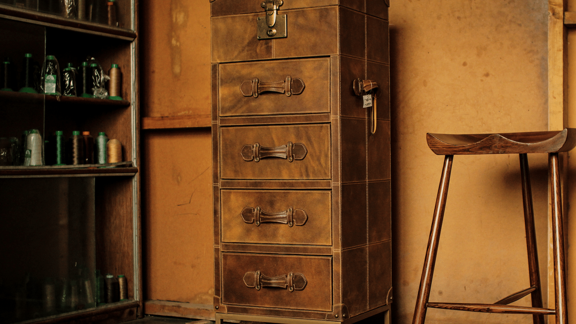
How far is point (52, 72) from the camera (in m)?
3.154
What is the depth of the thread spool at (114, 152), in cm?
345.5
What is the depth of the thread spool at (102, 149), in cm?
343.4
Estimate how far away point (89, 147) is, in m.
3.367
